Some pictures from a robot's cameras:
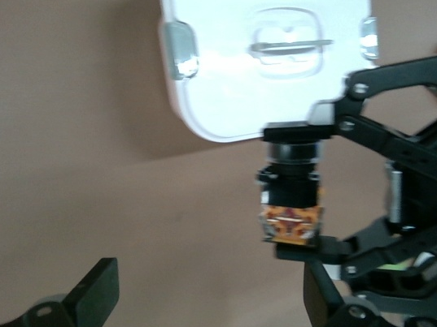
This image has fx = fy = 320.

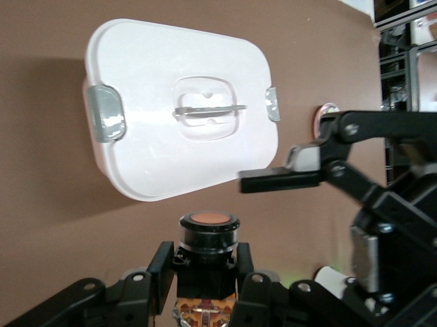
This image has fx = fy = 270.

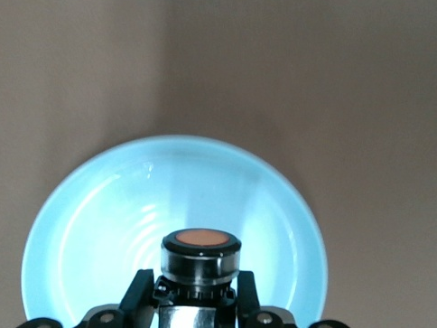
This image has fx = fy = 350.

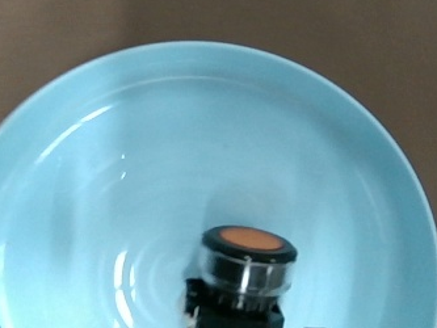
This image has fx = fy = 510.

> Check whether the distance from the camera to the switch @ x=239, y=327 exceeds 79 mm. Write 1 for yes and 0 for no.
1
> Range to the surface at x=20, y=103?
195 mm.
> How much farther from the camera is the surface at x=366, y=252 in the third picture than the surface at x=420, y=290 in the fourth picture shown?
39 mm.
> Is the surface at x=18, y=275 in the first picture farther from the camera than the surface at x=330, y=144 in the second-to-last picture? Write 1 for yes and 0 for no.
1
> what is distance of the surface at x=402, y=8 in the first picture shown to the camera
707 mm.
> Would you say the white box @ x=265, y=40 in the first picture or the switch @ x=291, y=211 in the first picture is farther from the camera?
The white box.
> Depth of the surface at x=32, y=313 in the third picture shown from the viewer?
209 mm.
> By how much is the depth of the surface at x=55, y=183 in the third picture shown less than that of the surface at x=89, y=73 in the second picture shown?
90 mm.
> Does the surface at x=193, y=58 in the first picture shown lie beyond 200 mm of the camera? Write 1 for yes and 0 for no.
1
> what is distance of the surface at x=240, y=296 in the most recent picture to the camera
179 mm.
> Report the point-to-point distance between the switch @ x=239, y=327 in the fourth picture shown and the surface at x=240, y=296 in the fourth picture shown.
11 mm.
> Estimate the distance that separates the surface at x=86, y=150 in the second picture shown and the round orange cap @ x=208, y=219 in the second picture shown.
370 mm.
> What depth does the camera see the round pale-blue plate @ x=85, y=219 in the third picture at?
211 mm.
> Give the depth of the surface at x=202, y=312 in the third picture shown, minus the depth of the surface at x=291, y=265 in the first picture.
-543 mm.
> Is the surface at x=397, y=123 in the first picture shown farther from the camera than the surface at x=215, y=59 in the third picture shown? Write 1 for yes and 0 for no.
1
